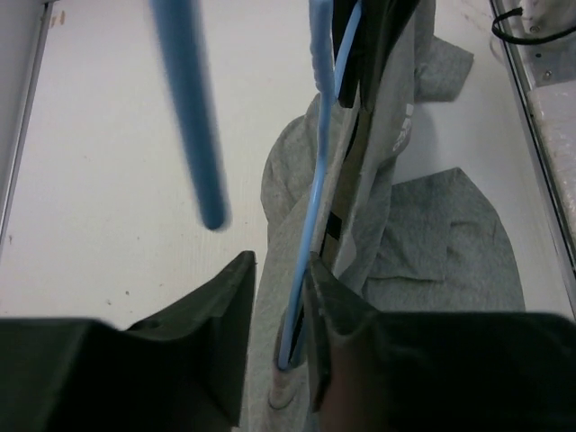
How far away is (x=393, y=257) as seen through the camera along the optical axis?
0.371 metres

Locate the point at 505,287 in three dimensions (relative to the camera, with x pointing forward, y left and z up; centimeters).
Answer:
(35.2, -21.7, -6.7)

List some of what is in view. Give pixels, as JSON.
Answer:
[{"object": "hanger wire", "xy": [316, 180]}]

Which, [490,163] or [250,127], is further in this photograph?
[250,127]

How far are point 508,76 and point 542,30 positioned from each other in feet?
0.185

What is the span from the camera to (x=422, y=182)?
15.64 inches

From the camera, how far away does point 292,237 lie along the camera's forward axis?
13.73 inches

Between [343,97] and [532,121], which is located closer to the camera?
[343,97]

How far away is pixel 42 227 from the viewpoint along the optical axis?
19.11 inches

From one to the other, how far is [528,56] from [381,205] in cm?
25.8

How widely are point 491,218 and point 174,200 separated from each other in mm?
377

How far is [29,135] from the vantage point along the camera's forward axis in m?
0.540

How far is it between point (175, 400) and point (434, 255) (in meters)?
0.344

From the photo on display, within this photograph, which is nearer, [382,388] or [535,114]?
[382,388]

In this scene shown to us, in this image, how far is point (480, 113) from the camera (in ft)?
1.350

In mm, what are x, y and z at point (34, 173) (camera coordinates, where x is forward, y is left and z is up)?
(516, 380, 71)

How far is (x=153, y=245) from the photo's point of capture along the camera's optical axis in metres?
0.444

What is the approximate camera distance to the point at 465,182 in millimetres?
389
